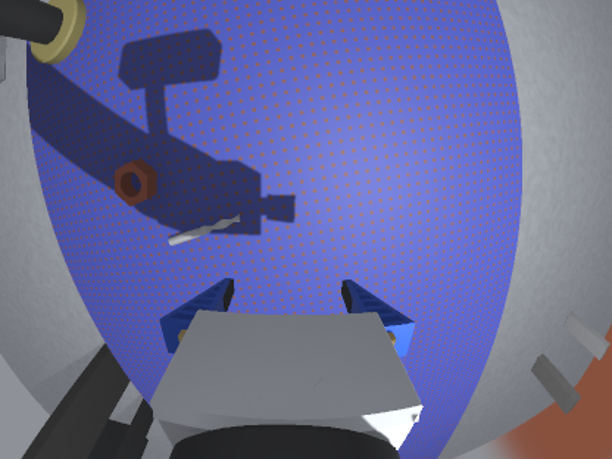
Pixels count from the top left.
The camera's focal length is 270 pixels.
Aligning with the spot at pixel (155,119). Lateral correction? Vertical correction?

Left by 5.0 in / up by 4.4 in.

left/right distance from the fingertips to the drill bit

Left by 3.3 in.

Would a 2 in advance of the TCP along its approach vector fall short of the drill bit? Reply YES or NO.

YES.

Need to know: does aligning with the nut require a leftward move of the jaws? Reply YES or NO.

YES.

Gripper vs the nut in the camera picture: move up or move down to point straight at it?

Up.

